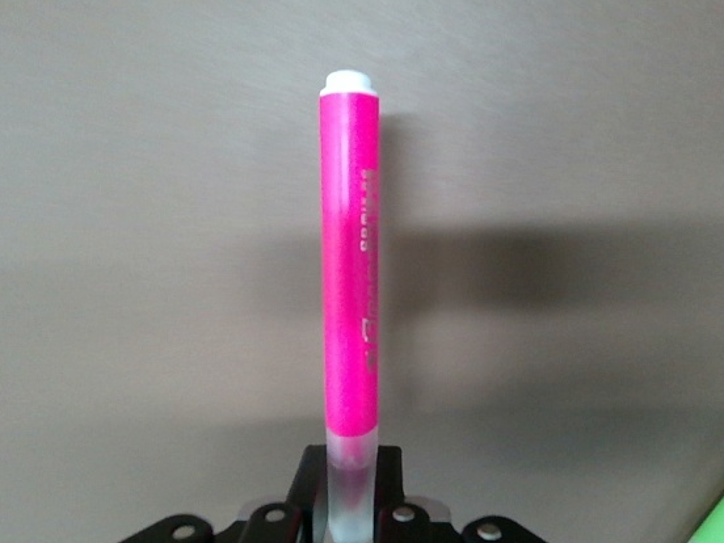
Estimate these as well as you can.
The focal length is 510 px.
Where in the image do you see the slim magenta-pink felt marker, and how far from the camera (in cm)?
(350, 266), 13 centimetres
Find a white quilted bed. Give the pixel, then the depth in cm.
Not visible.
